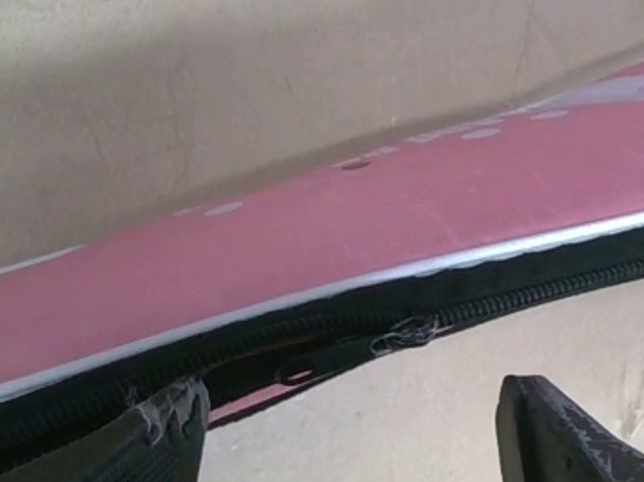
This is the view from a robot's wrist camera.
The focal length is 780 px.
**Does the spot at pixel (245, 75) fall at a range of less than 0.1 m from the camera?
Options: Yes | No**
No

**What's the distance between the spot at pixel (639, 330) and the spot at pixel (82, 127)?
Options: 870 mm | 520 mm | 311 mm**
311 mm

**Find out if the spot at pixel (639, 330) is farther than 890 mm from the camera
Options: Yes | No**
No

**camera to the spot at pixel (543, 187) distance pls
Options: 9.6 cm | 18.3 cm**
18.3 cm

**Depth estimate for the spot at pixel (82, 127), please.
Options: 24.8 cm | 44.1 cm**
24.8 cm

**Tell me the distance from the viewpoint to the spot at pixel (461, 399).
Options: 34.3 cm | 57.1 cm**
34.3 cm

